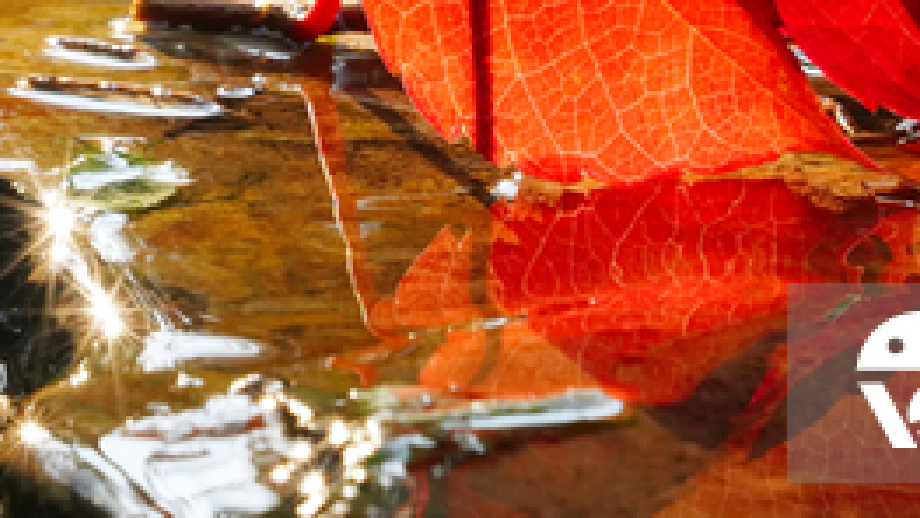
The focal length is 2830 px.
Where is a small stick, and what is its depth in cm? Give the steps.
Location: (239, 15)
Edge pixels: (134, 8), (369, 22)
Size in pixels = √((369 − 134)² + (22 − 8)²) = 235 px
Real size ≈ 2.9 cm
Distance = focal length × real size / size in pixels = 2830 × 2.9 / 235 = 34.9 cm
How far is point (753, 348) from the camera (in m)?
0.27
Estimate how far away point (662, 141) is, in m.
0.29
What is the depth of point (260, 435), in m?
0.26
